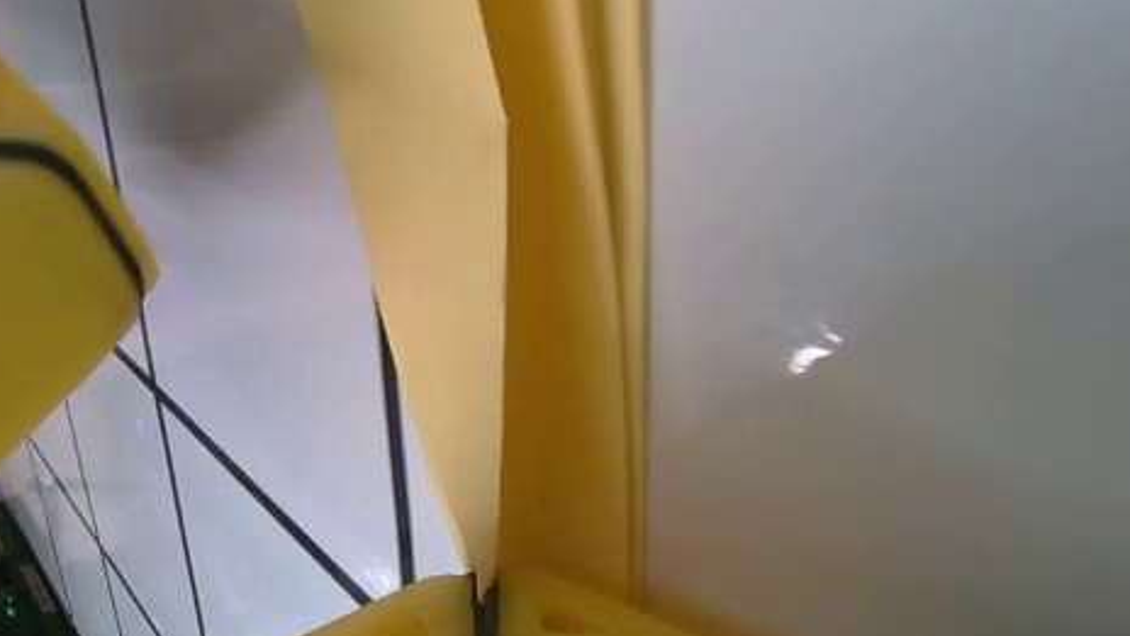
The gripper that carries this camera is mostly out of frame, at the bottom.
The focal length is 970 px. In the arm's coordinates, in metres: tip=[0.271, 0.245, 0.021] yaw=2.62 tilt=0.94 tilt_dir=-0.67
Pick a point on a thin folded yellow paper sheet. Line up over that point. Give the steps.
Thin folded yellow paper sheet: at (420, 45)
Where the gripper would land: (567, 587)
Offset right in the image ~ -0.015 m
Offset up in the image ~ 0.054 m
Image right, in the arm's axes = (cos(yaw), sin(yaw)) = (cos(2.62), sin(2.62)) = (-0.867, 0.498)
Image up, in the arm's axes = (-sin(yaw), cos(yaw)) = (-0.498, -0.867)
Move = offset right * image right + offset up * image up = -0.015 * (-0.867, 0.498) + 0.054 * (-0.498, -0.867) = (-0.014, -0.054) m
Goal = tip + move = (0.271, 0.245) + (-0.014, -0.054) = (0.257, 0.191) m
Distance to move = sqrt((-0.014)**2 + (-0.054)**2) = 0.056 m
Lined up before moving (within 0.02 m)? 0.056 >= 0.02, so no
